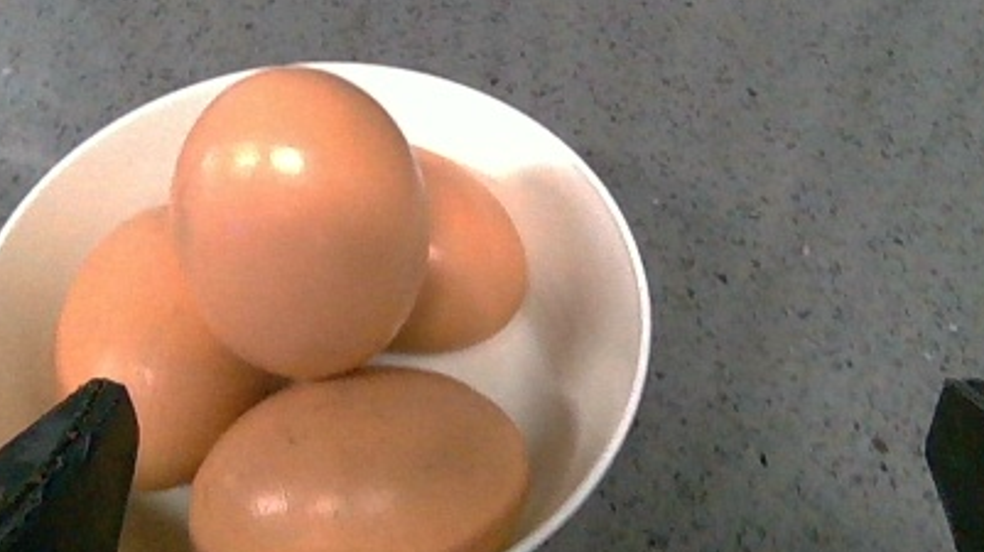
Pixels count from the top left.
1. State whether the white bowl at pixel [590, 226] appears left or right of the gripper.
Right, no doubt.
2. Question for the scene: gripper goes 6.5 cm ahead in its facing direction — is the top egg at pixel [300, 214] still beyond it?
nope
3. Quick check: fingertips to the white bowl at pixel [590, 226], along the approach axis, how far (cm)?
Around 8.1 cm forward.
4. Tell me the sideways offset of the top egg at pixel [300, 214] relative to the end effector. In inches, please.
1.1 in to the left, roughly.
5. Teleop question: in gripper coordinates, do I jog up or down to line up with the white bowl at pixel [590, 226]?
It's down in the gripper's frame.
